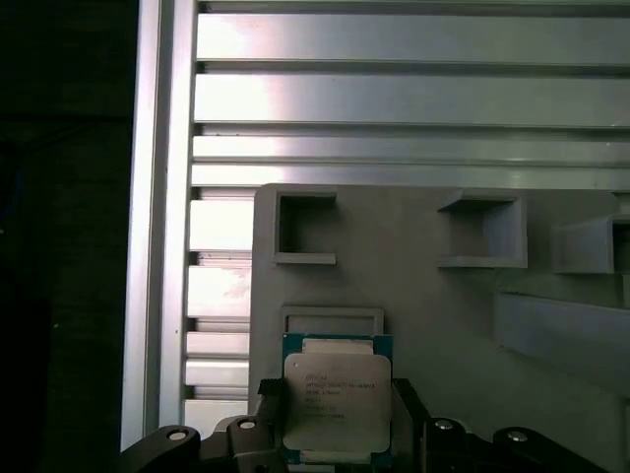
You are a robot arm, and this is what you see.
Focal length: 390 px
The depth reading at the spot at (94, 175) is 1.096 m.
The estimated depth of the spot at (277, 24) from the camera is 0.245 m.
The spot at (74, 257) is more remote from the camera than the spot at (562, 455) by 0.987 m.
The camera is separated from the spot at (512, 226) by 0.193 m.
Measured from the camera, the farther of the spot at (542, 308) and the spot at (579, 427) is the spot at (579, 427).
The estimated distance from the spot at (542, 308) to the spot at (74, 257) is 1.188 m.
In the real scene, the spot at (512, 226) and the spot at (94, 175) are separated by 1.167 m, point to point.
